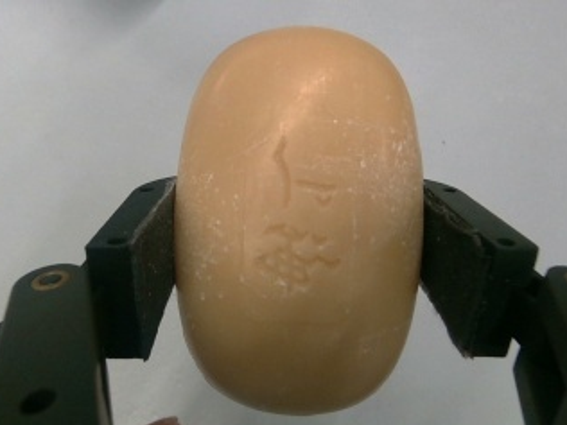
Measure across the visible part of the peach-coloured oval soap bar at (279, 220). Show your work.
Real span ≈ 5.3 cm
Edge pixels: (176, 220), (420, 220)
Span in the image = 420 - 176 = 244 px
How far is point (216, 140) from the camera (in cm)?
7.9
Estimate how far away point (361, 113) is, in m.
0.077
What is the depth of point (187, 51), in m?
0.203
